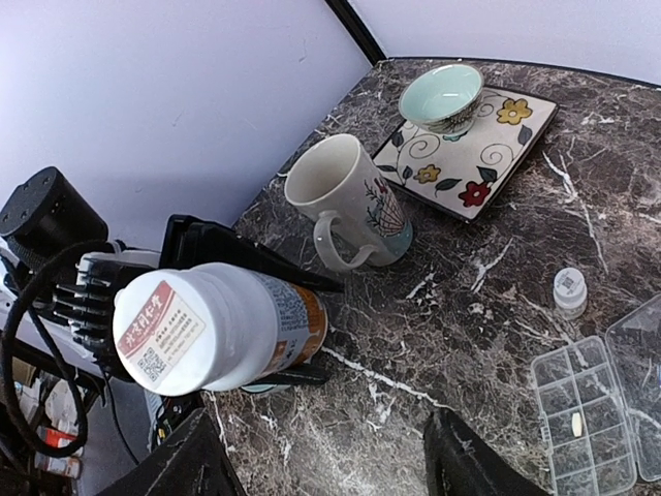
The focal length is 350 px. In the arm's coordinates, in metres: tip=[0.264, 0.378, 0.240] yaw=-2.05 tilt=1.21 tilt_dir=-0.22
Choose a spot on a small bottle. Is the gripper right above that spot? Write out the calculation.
Small bottle: at (570, 289)
Spot straight below the gripper: (477, 456)
Gap right in the picture: about 0.108 m
Gap up in the picture: about 0.099 m
Picture right, in the arm's axes = (cos(yaw), sin(yaw)) = (cos(-2.05), sin(-2.05)) = (-0.461, -0.887)
Picture up, in the arm's axes = (-sin(yaw), cos(yaw)) = (0.887, -0.461)
Move = gap right * picture right + gap up * picture up = 0.108 * (-0.461, -0.887) + 0.099 * (0.887, -0.461) = (0.038, -0.141) m
Goal = tip + move = (0.264, 0.378) + (0.038, -0.141) = (0.302, 0.237) m
Length of the move = sqrt(0.038^2 + (-0.141)^2) = 0.146 m
Lined up (within 0.02 m)? 0.146 >= 0.02, so no
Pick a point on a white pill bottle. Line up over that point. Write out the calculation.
White pill bottle: at (212, 326)
Spot straight below the gripper: (477, 456)
Gap right in the picture: about -0.015 m
Gap up in the picture: about 0.025 m
Picture right, in the arm's axes = (cos(yaw), sin(yaw)) = (cos(-2.05), sin(-2.05)) = (-0.461, -0.887)
Picture up, in the arm's axes = (-sin(yaw), cos(yaw)) = (0.887, -0.461)
Move = gap right * picture right + gap up * picture up = -0.015 * (-0.461, -0.887) + 0.025 * (0.887, -0.461) = (0.029, 0.002) m
Goal = tip + move = (0.264, 0.378) + (0.029, 0.002) = (0.293, 0.380) m
Length of the move = sqrt(0.029^2 + 0.002^2) = 0.029 m
Lined up before the move (within 0.02 m)? 0.029 >= 0.02, so no
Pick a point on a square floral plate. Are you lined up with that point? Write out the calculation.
Square floral plate: at (458, 175)
Spot straight below the gripper: (477, 456)
Gap right in the picture: about 0.053 m (measured parallel to the ground, though from here the point appears left of the landing spot)
Gap up in the picture: about 0.305 m
Picture right, in the arm's axes = (cos(yaw), sin(yaw)) = (cos(-2.05), sin(-2.05)) = (-0.461, -0.887)
Picture up, in the arm's axes = (-sin(yaw), cos(yaw)) = (0.887, -0.461)
Move = gap right * picture right + gap up * picture up = 0.053 * (-0.461, -0.887) + 0.305 * (0.887, -0.461) = (0.246, -0.188) m
Goal = tip + move = (0.264, 0.378) + (0.246, -0.188) = (0.510, 0.190) m
Length of the move = sqrt(0.246^2 + (-0.188)^2) = 0.310 m
Lined up (within 0.02 m)? 0.310 >= 0.02, so no
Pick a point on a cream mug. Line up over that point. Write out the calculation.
Cream mug: at (334, 171)
Spot straight below the gripper: (477, 456)
Gap right in the picture: about -0.064 m
Gap up in the picture: about 0.287 m
Picture right, in the arm's axes = (cos(yaw), sin(yaw)) = (cos(-2.05), sin(-2.05)) = (-0.461, -0.887)
Picture up, in the arm's axes = (-sin(yaw), cos(yaw)) = (0.887, -0.461)
Move = gap right * picture right + gap up * picture up = -0.064 * (-0.461, -0.887) + 0.287 * (0.887, -0.461) = (0.284, -0.076) m
Goal = tip + move = (0.264, 0.378) + (0.284, -0.076) = (0.548, 0.302) m
Length of the move = sqrt(0.284^2 + (-0.076)^2) = 0.294 m
Lined up before the move (within 0.02 m)? 0.294 >= 0.02, so no
